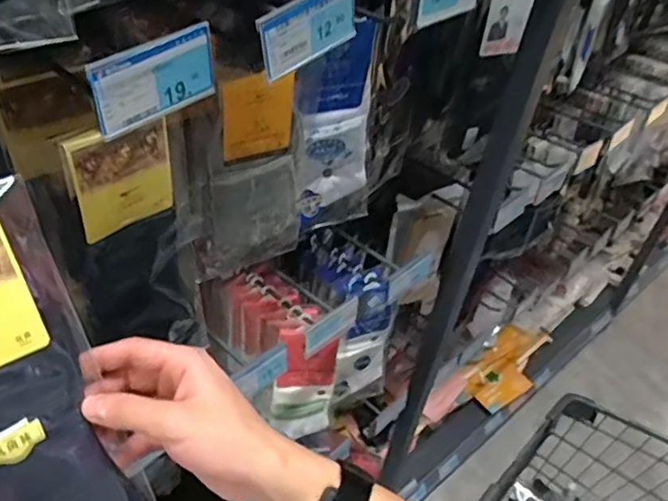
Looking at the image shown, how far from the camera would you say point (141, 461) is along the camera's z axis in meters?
0.390

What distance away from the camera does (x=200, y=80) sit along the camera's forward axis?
36.8 cm

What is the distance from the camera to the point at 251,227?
23.25 inches

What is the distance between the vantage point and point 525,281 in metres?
1.846

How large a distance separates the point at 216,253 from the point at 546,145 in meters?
0.695

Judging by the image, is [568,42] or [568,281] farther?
[568,281]

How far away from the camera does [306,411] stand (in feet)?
2.659

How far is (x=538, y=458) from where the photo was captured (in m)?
1.152

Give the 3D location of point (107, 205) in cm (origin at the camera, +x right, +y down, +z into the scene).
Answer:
(-16.1, -3.2, 43.0)

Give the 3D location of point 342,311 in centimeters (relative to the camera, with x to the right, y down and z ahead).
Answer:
(0.8, 6.7, 67.6)

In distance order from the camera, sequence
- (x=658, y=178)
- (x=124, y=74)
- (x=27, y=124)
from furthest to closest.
(x=658, y=178) → (x=27, y=124) → (x=124, y=74)

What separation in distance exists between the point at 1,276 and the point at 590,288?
1.979m

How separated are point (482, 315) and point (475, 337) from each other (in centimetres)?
6.8

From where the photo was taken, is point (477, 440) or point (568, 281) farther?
point (568, 281)

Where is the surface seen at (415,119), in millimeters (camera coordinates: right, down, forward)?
(104, -170, 825)

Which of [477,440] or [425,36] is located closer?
[425,36]

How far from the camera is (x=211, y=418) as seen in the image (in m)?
0.356

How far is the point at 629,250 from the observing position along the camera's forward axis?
2094 millimetres

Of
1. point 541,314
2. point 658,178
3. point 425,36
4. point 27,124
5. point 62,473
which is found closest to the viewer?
point 62,473

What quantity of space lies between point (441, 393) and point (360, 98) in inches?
43.66

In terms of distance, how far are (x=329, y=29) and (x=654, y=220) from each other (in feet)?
6.304

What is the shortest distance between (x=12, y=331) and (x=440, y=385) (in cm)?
137.8

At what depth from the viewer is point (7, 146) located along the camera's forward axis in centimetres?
46.4
